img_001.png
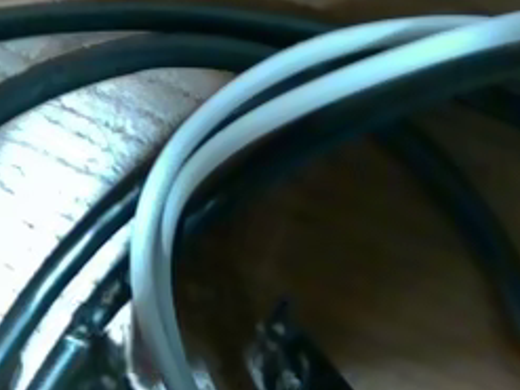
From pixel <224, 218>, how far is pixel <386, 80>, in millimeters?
28

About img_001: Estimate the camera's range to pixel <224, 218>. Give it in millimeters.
90

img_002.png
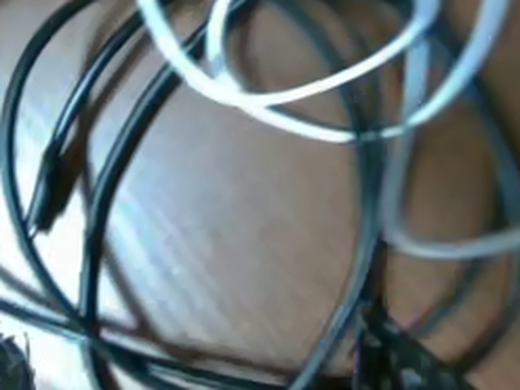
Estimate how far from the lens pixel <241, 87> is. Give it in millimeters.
211

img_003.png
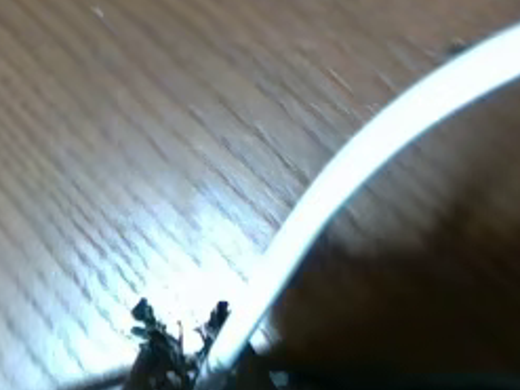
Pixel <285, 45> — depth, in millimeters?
113

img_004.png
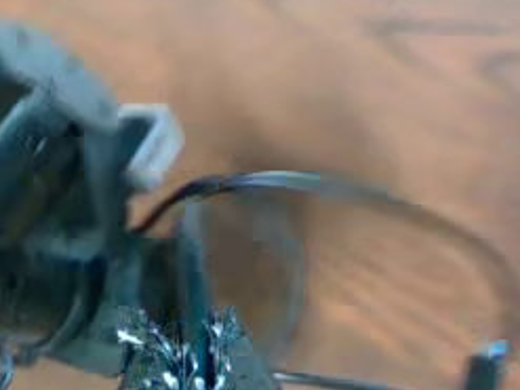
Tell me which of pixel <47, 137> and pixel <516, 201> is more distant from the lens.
pixel <516, 201>

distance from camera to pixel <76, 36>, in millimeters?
626

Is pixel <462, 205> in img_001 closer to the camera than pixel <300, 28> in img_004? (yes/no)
Yes

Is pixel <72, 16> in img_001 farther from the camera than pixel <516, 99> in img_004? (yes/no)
No

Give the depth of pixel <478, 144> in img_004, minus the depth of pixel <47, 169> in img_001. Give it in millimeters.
428

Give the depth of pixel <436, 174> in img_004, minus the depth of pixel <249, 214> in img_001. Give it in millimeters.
418

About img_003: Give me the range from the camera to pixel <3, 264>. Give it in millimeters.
132

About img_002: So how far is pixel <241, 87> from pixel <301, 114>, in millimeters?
20

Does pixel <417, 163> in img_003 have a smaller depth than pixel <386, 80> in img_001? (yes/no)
No

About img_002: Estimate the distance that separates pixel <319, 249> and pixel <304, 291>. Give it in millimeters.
14

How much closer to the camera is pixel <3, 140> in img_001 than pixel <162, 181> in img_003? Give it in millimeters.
25

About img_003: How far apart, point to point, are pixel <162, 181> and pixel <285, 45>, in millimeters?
32

